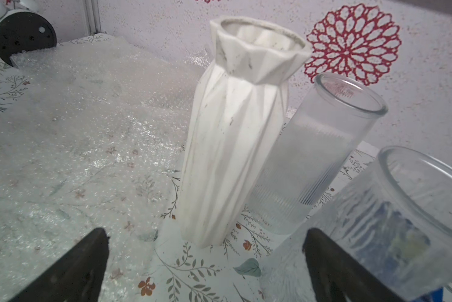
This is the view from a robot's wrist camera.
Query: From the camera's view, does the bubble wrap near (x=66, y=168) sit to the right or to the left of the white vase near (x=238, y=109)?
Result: Left
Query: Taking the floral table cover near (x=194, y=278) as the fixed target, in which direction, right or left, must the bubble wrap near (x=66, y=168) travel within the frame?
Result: Right
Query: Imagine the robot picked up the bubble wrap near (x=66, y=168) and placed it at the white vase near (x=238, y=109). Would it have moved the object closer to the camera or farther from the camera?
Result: Closer
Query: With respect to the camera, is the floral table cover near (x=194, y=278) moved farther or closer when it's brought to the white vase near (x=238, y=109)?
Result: Closer
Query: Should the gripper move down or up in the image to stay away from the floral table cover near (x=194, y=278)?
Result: Up
